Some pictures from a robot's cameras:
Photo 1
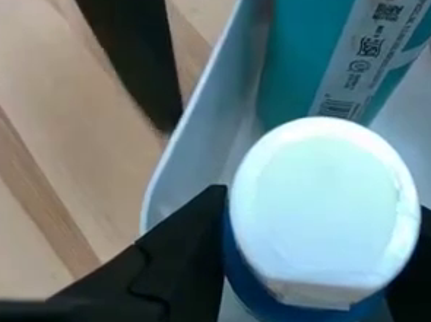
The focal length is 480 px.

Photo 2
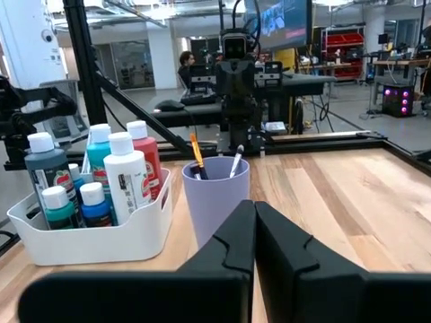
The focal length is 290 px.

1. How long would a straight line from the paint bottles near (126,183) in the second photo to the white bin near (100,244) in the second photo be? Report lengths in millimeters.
92 mm
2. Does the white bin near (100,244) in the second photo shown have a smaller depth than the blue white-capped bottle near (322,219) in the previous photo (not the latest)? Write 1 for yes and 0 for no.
0
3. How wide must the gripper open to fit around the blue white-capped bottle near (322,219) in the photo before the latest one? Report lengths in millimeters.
27 mm
